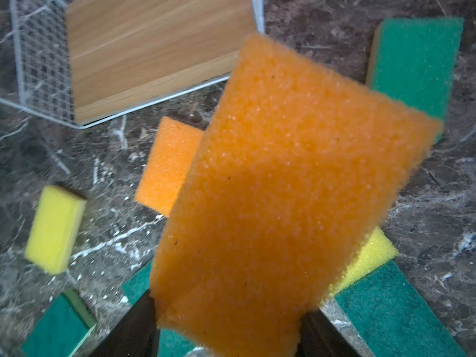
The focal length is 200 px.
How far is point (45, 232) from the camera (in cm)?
31.5
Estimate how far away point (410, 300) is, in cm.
19.7
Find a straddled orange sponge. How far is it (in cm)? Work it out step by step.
Pixel: (311, 150)
Endpoints: (189, 170), (356, 251)
Span in pixels = sqrt((356 - 189)^2 + (251 - 170)^2) = 186 px
True span: about 6.5 cm
Distance from the camera = focal length * true span / span in pixels = 200 * 6.5 / 186 = 7.0 cm
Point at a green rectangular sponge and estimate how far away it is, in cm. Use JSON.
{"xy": [398, 326], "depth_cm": 19.9}
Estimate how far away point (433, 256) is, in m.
0.210
